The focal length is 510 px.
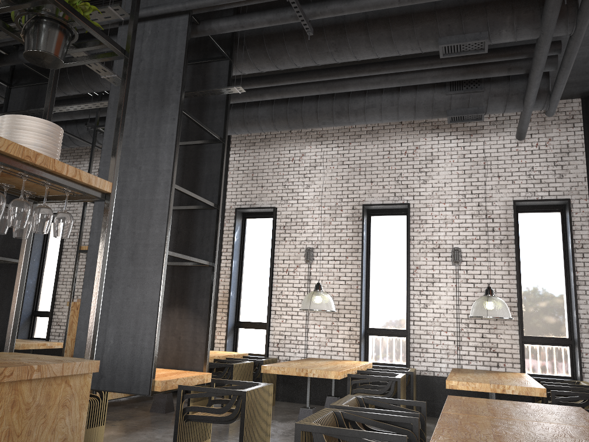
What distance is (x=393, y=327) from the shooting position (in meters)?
8.55

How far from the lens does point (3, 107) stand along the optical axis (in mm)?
6972

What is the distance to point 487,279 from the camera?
794 centimetres

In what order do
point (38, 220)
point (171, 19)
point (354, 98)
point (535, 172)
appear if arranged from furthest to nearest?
point (535, 172), point (354, 98), point (171, 19), point (38, 220)

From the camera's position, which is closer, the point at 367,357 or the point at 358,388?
the point at 358,388

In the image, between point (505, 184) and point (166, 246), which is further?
point (505, 184)

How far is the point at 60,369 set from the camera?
2.47 m

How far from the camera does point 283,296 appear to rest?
897cm

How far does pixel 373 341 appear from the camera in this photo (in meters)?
8.60

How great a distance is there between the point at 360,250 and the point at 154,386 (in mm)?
5014

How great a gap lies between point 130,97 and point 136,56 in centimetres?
44

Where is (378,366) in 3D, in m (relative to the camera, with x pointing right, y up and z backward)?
(1.26, -2.36, -7.70)

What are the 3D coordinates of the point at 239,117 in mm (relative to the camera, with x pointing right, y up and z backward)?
(-875, 1488, -8124)

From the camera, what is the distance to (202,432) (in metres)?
4.70

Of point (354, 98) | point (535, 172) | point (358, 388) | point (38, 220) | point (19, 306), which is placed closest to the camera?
point (38, 220)

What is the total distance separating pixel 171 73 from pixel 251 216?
5.04 meters

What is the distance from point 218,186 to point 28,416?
11.6ft

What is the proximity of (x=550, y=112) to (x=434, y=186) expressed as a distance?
216cm

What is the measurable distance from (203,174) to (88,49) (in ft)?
8.85

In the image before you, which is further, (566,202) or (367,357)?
(367,357)

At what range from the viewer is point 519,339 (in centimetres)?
763

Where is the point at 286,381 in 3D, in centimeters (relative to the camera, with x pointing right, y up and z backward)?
(-14, -288, -858)

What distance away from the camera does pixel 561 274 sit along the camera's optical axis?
791 cm
